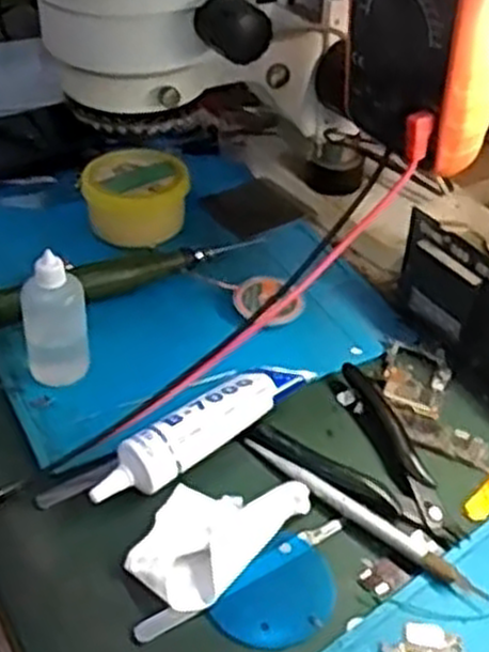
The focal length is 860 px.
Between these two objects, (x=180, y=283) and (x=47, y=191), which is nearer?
(x=180, y=283)

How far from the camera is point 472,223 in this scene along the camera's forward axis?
49.3 centimetres

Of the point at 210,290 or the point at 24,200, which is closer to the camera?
the point at 210,290

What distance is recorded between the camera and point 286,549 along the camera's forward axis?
0.428 m

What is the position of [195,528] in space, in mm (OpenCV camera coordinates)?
(-24, 99, 429)

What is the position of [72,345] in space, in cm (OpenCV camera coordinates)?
(-10.0, 1.1, 49.6)

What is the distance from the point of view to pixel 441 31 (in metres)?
0.397

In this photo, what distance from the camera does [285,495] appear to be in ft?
1.463

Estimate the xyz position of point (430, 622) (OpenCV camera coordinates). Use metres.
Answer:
(0.083, 0.132, 0.399)

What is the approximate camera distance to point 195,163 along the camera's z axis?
716mm

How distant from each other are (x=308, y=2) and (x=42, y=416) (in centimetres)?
32.8

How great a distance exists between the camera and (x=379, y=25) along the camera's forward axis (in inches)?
16.95

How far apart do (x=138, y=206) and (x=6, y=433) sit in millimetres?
191

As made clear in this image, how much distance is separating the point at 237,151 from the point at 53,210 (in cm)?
16.5

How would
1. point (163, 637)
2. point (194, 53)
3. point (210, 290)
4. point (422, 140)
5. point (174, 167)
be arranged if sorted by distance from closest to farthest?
point (163, 637)
point (422, 140)
point (194, 53)
point (210, 290)
point (174, 167)

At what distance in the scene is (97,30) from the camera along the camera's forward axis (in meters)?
0.457

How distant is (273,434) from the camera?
1.555 feet

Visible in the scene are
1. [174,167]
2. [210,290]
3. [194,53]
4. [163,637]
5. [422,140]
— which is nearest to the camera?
[163,637]

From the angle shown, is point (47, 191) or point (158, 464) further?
point (47, 191)

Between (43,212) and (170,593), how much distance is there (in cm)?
36.6

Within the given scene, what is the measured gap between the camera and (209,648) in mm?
387

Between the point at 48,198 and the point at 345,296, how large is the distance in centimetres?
25.9

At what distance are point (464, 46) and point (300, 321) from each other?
0.696ft
